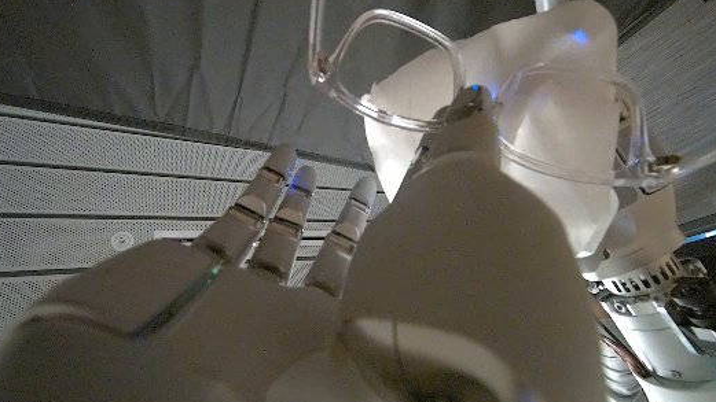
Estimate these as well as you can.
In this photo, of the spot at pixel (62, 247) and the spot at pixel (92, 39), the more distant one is the spot at pixel (62, 247).
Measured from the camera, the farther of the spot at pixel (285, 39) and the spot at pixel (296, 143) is the spot at pixel (296, 143).
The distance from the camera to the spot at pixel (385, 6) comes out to 57.5 centimeters.
